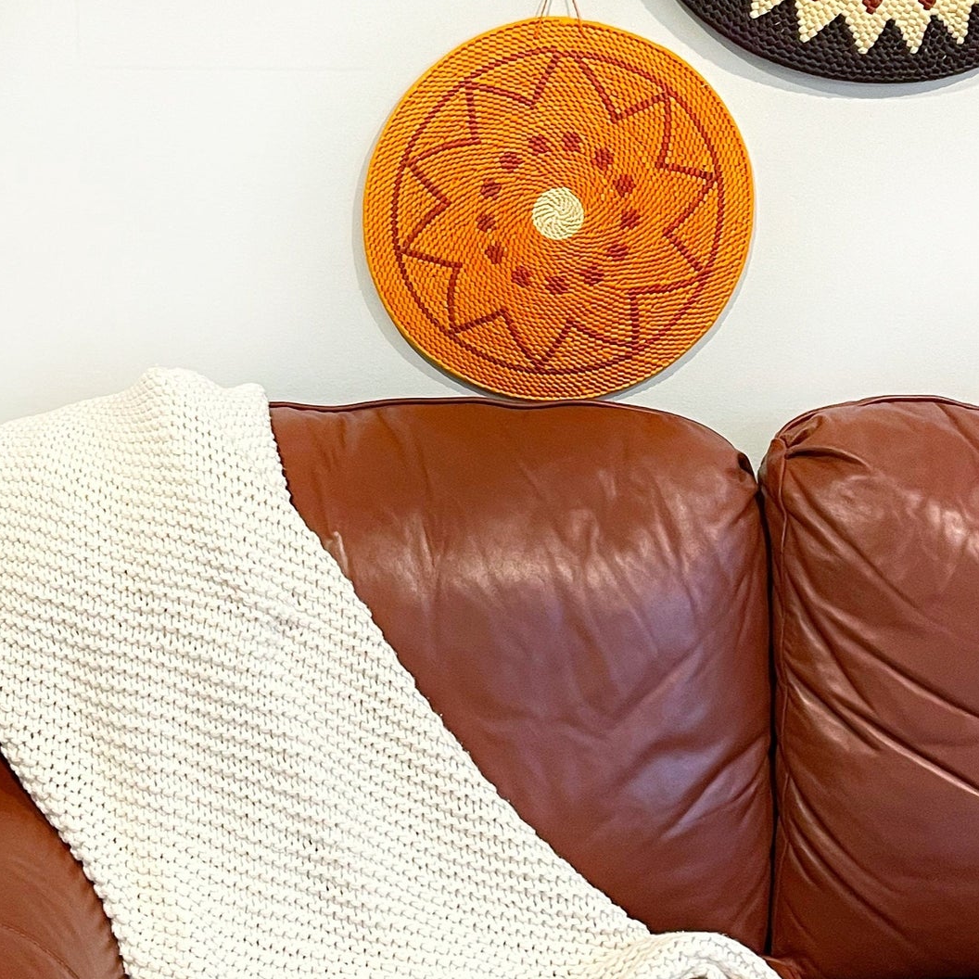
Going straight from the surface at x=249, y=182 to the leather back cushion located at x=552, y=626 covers 0.45 m.
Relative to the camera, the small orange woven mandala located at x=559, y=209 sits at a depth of 1.79 m.
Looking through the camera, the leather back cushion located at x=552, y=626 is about 1.63 m away.
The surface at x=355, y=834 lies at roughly 1.57 m from the camera.
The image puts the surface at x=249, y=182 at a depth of 1.82 m.
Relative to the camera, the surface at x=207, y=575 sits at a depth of 1.59 m.
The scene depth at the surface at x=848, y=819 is 1.63 m.
